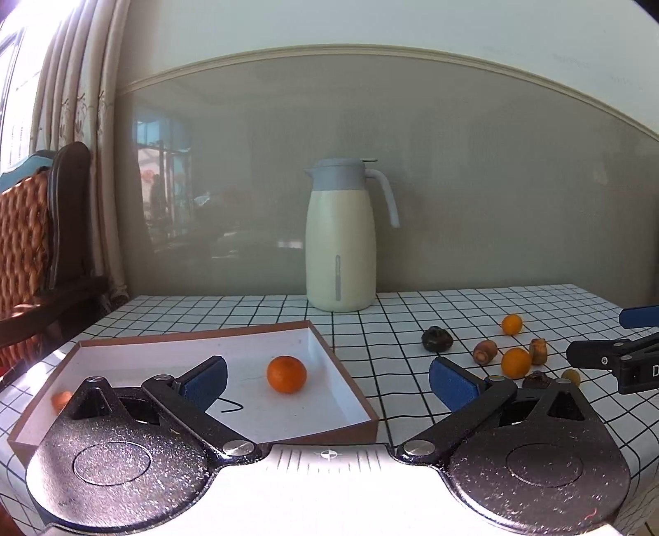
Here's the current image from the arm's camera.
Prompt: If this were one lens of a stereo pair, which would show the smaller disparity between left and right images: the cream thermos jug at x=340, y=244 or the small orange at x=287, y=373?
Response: The cream thermos jug

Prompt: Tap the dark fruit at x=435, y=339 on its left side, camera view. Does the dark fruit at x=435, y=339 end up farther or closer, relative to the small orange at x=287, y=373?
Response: Farther

